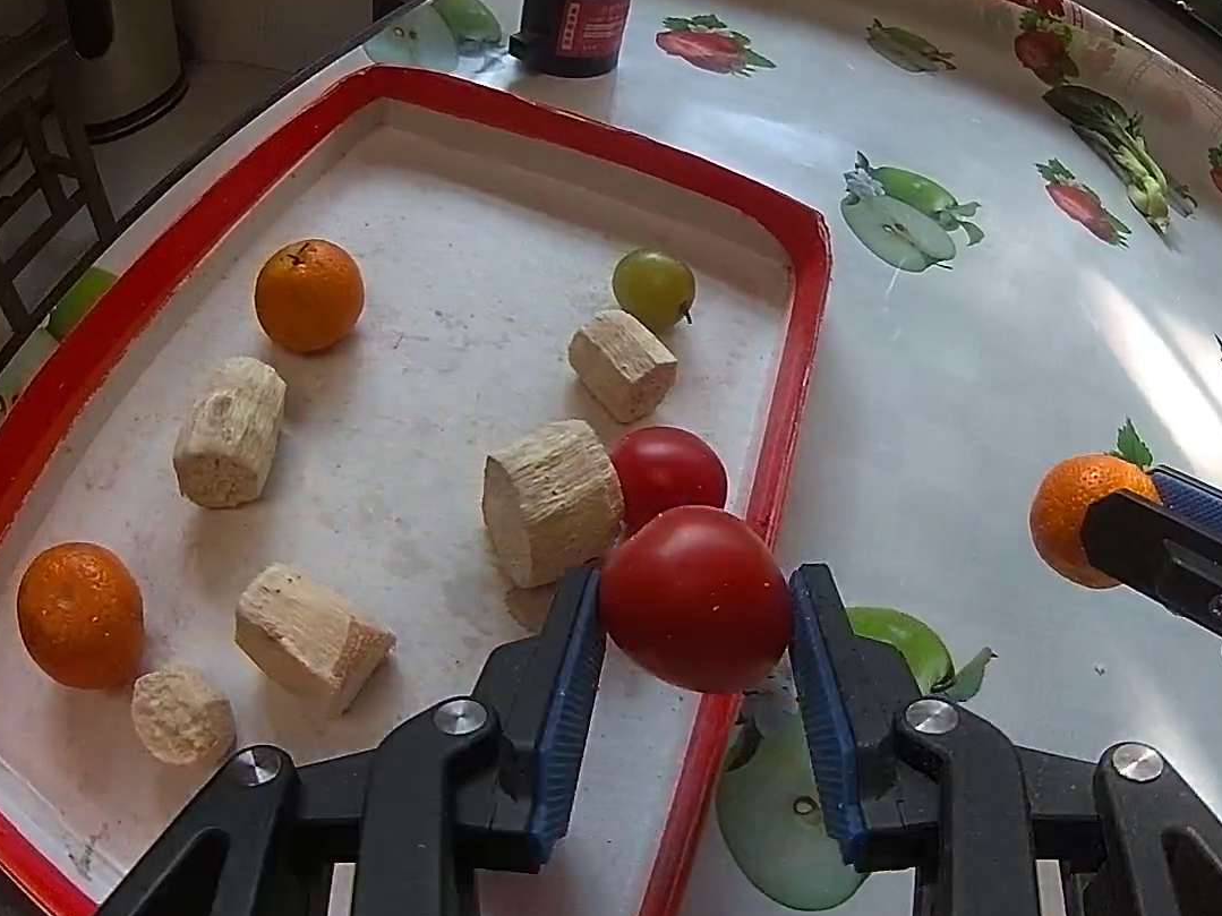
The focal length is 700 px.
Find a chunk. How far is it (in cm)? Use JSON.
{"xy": [304, 634], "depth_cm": 12.5}
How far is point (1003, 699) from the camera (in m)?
0.19
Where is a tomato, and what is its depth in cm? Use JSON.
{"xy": [693, 599], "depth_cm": 10.8}
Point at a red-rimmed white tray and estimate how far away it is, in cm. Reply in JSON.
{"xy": [486, 211], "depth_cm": 25.2}
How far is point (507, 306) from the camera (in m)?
0.23
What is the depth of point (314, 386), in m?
0.19
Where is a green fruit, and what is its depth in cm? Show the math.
Position in the image: (656, 287)
Endpoints: (612, 278), (693, 302)
Span in the image = √((693 − 612)² + (302 − 278)²) = 84 px
Actual span ≈ 2.7 cm
Distance = focal length × actual span / span in the image = 700 × 2.7 / 84 = 22.5 cm
